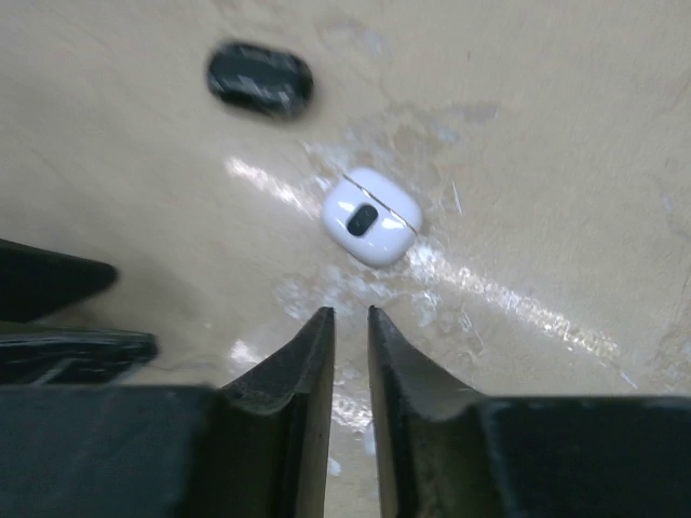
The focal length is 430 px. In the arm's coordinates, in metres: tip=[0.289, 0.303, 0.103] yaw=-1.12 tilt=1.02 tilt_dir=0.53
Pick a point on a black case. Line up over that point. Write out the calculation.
Black case: at (260, 79)
Going straight down, the gripper lands at: (371, 319)
Gap right in the picture ~ -0.060 m
Gap up in the picture ~ 0.136 m
Picture right, in the arm's axes = (cos(yaw), sin(yaw)) = (cos(-1.12), sin(-1.12)) = (0.436, -0.900)
Picture up, in the arm's axes = (-sin(yaw), cos(yaw)) = (0.900, 0.436)
Move = gap right * picture right + gap up * picture up = -0.060 * (0.436, -0.900) + 0.136 * (0.900, 0.436) = (0.096, 0.113) m
Goal = tip + move = (0.289, 0.303) + (0.096, 0.113) = (0.385, 0.416) m
Length of the move = sqrt(0.096**2 + 0.113**2) = 0.148 m
Lined up before the move (within 0.02 m)? 0.148 >= 0.02, so no
